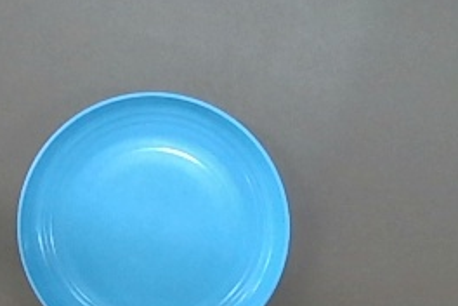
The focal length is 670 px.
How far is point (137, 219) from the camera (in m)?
0.50
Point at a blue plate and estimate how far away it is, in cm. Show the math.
Pixel: (155, 206)
Endpoints: (18, 226), (288, 226)
Apparent size = 288 - 18 = 270 px
Actual size: about 19.6 cm
Distance from the camera = focal length * actual size / apparent size = 670 * 19.6 / 270 = 48.6 cm
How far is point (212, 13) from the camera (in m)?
0.48
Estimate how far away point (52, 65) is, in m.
0.49
